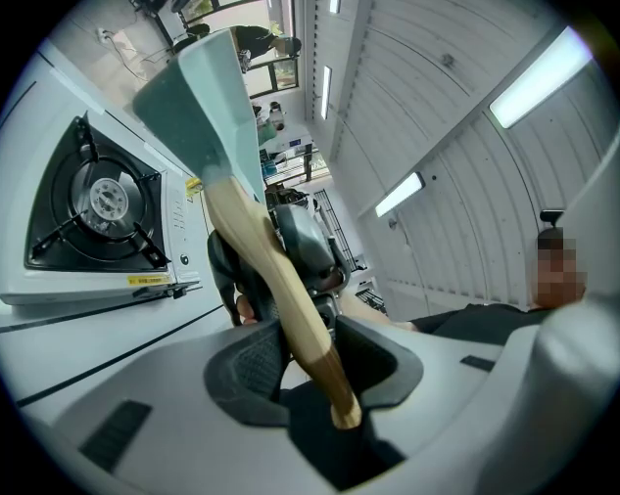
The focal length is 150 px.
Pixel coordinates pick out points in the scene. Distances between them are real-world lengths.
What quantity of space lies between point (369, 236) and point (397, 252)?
3.353ft

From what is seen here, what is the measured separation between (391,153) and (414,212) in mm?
996

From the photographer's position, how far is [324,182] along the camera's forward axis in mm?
4454

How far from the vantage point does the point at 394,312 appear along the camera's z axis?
11.148 feet

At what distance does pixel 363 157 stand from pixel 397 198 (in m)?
1.394

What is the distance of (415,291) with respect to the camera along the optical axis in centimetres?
244.2

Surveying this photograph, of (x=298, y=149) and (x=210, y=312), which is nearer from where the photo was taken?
(x=210, y=312)

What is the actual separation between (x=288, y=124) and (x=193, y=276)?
16.023ft

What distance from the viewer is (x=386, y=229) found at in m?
2.907

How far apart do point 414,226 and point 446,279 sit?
0.961 meters

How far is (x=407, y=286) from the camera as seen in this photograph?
2.716 metres

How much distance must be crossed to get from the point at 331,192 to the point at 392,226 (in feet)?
9.047

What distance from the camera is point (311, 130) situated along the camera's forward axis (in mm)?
3670

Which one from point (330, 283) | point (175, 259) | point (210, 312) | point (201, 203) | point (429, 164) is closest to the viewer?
point (330, 283)

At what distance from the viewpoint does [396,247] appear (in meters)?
2.781

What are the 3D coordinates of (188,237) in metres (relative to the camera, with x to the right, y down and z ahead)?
(-0.273, -0.023, 0.278)

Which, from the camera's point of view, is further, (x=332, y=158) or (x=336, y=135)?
(x=332, y=158)

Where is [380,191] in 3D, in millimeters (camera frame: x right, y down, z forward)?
(1345, -1079, 2564)

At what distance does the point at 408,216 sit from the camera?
2139 millimetres

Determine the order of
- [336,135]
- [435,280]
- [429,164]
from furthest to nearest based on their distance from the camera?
[336,135], [435,280], [429,164]

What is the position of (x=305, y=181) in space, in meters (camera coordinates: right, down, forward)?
(-0.157, -2.103, 4.453)

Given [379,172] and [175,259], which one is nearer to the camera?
[175,259]

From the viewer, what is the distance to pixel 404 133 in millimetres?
1475
